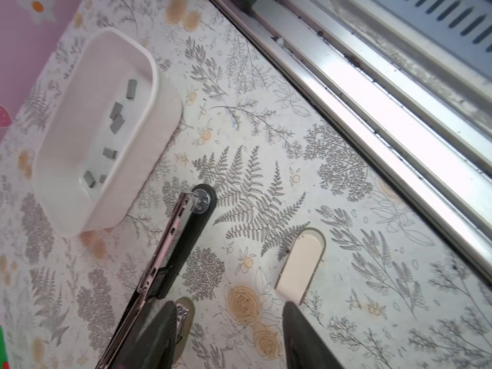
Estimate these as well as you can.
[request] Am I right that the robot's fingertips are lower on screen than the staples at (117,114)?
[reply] Yes.
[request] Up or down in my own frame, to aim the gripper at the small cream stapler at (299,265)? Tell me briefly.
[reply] It's down.
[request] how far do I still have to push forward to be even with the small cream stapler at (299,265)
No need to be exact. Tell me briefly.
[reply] Approximately 68 millimetres.
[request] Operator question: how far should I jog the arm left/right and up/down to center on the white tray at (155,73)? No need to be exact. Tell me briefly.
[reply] Jog 78 millimetres left and 97 millimetres up.
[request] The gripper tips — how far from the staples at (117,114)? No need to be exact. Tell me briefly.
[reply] 346 millimetres.
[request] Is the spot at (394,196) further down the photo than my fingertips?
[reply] No.
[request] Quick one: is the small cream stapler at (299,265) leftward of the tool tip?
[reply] No
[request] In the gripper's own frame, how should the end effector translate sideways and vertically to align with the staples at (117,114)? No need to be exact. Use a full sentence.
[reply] It's 180 millimetres left and 45 millimetres up in the gripper's frame.
